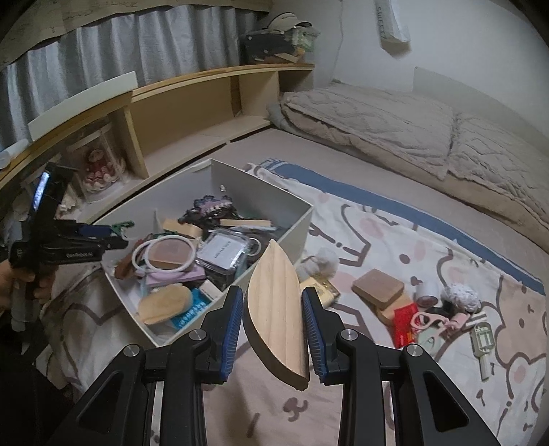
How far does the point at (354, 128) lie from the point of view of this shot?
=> approximately 74.7 centimetres
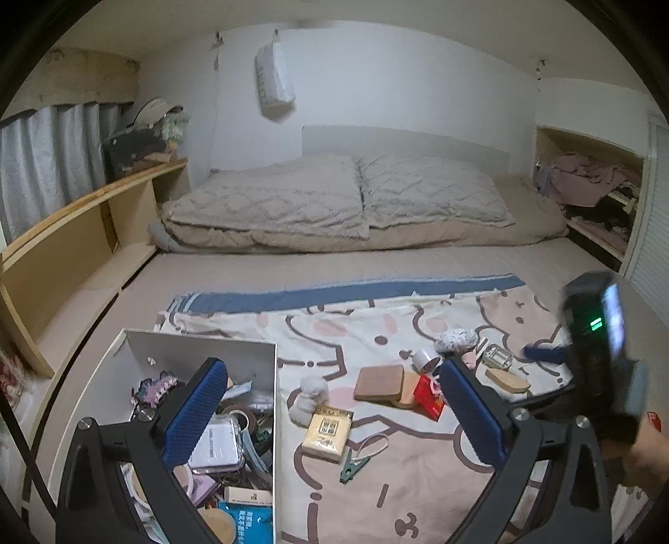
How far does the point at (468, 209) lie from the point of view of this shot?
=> approximately 85.3 centimetres
